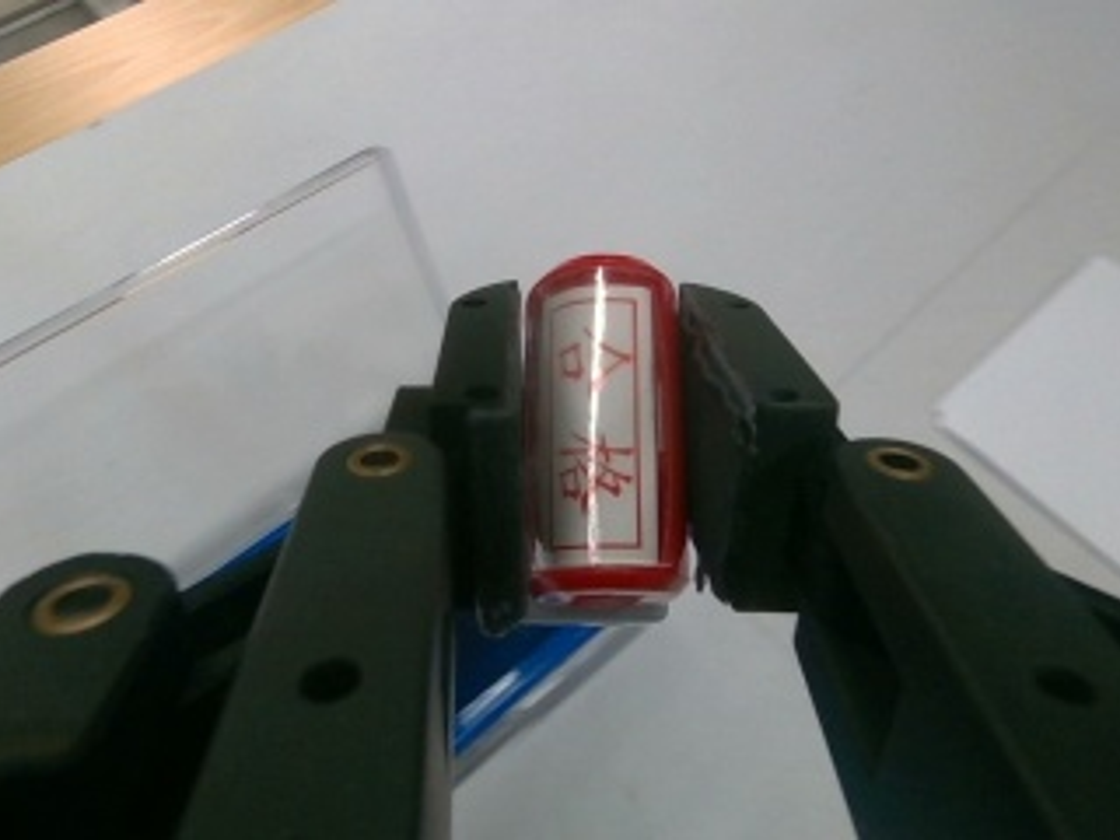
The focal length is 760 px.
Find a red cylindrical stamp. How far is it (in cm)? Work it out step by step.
Position in the image: (603, 456)
Edges: (596, 256), (610, 609)
Size in pixels = √((610 - 596)² + (609 - 256)²) = 353 px
Actual size ≈ 4.9 cm
Distance = focal length × actual size / size in pixels = 760 × 4.9 / 353 = 10.5 cm
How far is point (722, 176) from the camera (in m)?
0.31
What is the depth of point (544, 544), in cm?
10.0
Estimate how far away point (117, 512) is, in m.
0.24
